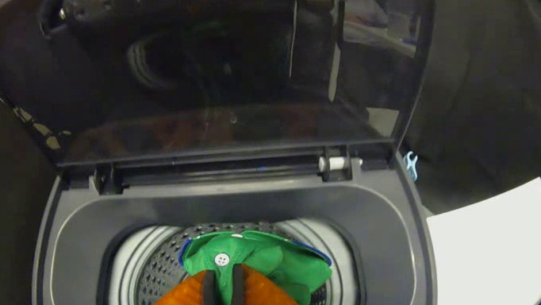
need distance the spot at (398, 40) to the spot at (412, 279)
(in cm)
I'd say 26.5 centimetres.
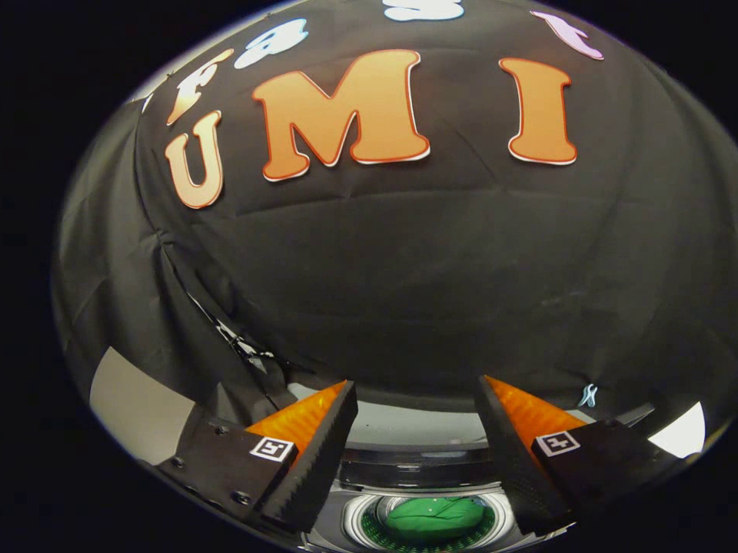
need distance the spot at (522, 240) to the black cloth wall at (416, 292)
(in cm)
I'd say 29.8 centimetres.
